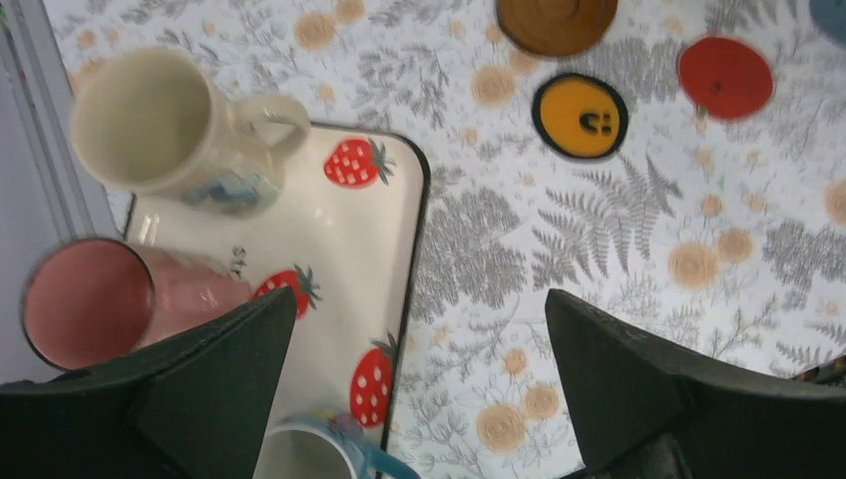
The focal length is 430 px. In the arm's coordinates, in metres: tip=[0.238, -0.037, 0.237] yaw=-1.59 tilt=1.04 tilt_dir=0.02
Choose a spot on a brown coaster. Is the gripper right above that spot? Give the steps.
Brown coaster: pixel (554, 27)
Spot straight below the gripper: (437, 308)
Error right in the picture ≈ 0.109 m
Error up in the picture ≈ 0.258 m
Picture right, in the arm's axes = (cos(yaw), sin(yaw)) = (cos(-1.59), sin(-1.59)) = (-0.019, -1.000)
Picture up, in the arm's axes = (-sin(yaw), cos(yaw)) = (1.000, -0.019)
Move = error right × picture right + error up × picture up = 0.109 × (-0.019, -1.000) + 0.258 × (1.000, -0.019) = (0.256, -0.114) m
Target = tip + move = (0.238, -0.037) + (0.256, -0.114) = (0.494, -0.151) m
Length of the move = √(0.256² + (-0.114)²) = 0.280 m
Lined up (within 0.02 m)? 0.280 ≥ 0.02, so no
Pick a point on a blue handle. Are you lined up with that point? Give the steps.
Blue handle: pixel (380, 459)
Spot straight below the gripper: (437, 308)
Error right in the picture ≈ -0.041 m
Error up in the picture ≈ -0.111 m
Picture right, in the arm's axes = (cos(yaw), sin(yaw)) = (cos(-1.59), sin(-1.59)) = (-0.019, -1.000)
Picture up, in the arm's axes = (-sin(yaw), cos(yaw)) = (1.000, -0.019)
Move = error right × picture right + error up × picture up = -0.041 × (-0.019, -1.000) + (-0.111) × (1.000, -0.019) = (-0.110, 0.043) m
Target = tip + move = (0.238, -0.037) + (-0.110, 0.043) = (0.128, 0.006) m
Length of the move = √((-0.110)² + 0.043²) = 0.118 m
Lined up (within 0.02 m)? 0.118 ≥ 0.02, so no
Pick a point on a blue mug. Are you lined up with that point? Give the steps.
Blue mug: pixel (315, 448)
Spot straight below the gripper: (437, 308)
Error right in the picture ≈ -0.101 m
Error up in the picture ≈ -0.115 m
Picture right, in the arm's axes = (cos(yaw), sin(yaw)) = (cos(-1.59), sin(-1.59)) = (-0.019, -1.000)
Picture up, in the arm's axes = (-sin(yaw), cos(yaw)) = (1.000, -0.019)
Move = error right × picture right + error up × picture up = -0.101 × (-0.019, -1.000) + (-0.115) × (1.000, -0.019) = (-0.113, 0.103) m
Target = tip + move = (0.238, -0.037) + (-0.113, 0.103) = (0.125, 0.066) m
Length of the move = √((-0.113)² + 0.103²) = 0.153 m
Lined up (within 0.02 m)? 0.153 ≥ 0.02, so no
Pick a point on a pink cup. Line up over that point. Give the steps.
Pink cup: pixel (116, 294)
Spot straight below the gripper: (437, 308)
Error right in the picture ≈ -0.240 m
Error up in the picture ≈ 0.008 m
Picture right, in the arm's axes = (cos(yaw), sin(yaw)) = (cos(-1.59), sin(-1.59)) = (-0.019, -1.000)
Picture up, in the arm's axes = (-sin(yaw), cos(yaw)) = (1.000, -0.019)
Move = error right × picture right + error up × picture up = -0.240 × (-0.019, -1.000) + 0.008 × (1.000, -0.019) = (0.013, 0.240) m
Target = tip + move = (0.238, -0.037) + (0.013, 0.240) = (0.251, 0.203) m
Length of the move = √(0.013² + 0.240²) = 0.240 m
Lined up to begin with (within 0.02 m)? 0.240 ≥ 0.02, so no
